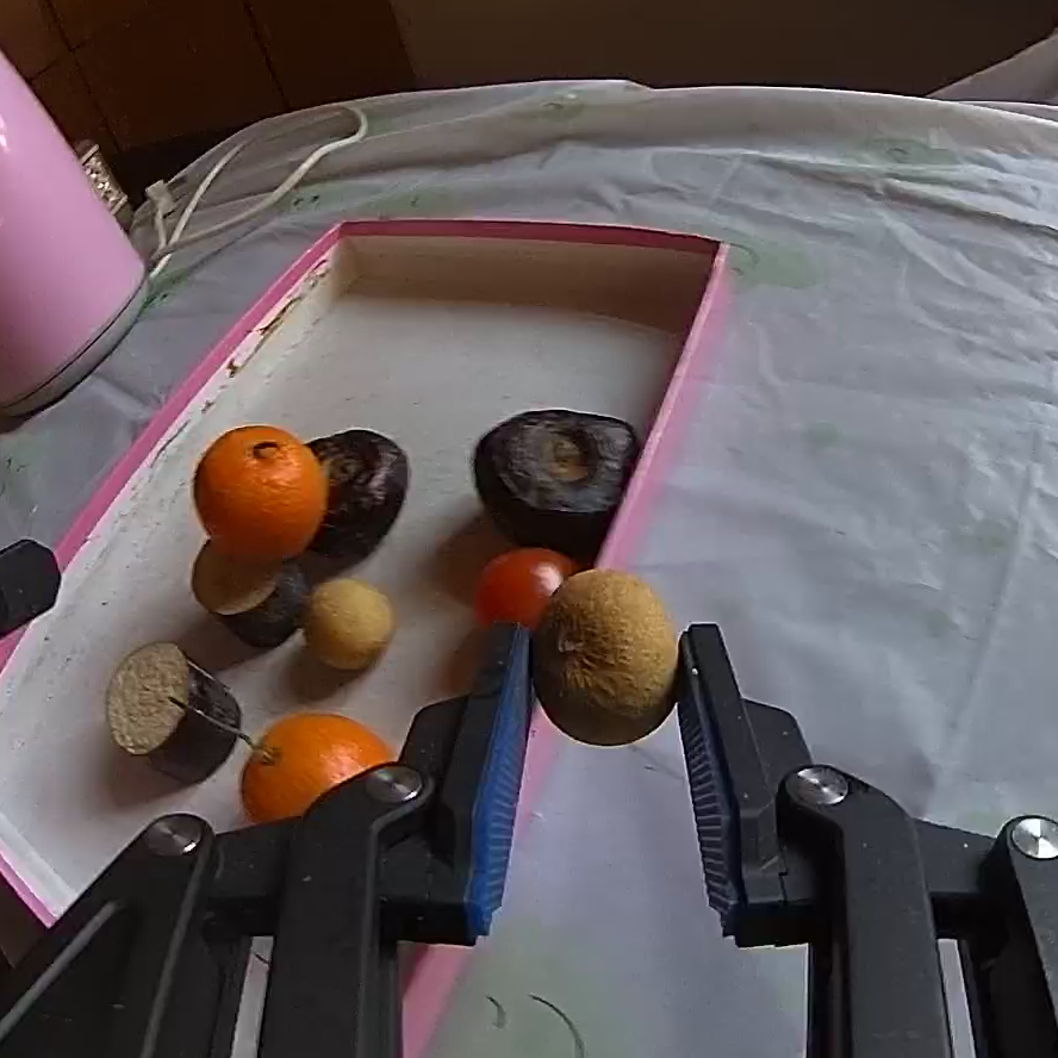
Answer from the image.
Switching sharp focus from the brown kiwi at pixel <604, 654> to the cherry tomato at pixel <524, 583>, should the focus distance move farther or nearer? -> farther
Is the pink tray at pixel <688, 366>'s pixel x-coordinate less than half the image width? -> no
